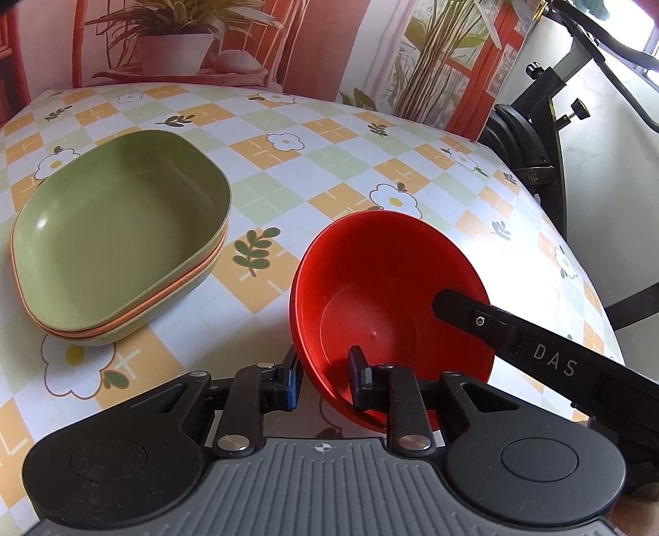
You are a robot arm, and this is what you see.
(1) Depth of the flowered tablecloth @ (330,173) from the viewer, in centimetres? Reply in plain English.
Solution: 30.0 cm.
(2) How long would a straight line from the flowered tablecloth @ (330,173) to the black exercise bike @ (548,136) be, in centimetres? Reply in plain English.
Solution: Around 66.4 cm.
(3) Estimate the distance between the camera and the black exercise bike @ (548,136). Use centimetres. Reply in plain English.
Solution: The camera is 55.8 cm from the black exercise bike @ (548,136).
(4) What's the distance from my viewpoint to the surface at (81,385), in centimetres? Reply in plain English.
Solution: 12.8 cm from the camera.
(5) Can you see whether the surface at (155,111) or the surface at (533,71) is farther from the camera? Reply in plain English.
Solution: The surface at (533,71) sits farther back.
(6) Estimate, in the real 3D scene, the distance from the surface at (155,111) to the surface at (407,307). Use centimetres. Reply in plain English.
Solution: 36.4 cm
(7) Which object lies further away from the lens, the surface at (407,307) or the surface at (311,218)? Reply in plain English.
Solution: The surface at (311,218), I'd say.
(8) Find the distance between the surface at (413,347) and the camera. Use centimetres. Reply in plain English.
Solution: Estimated at 17.8 cm.
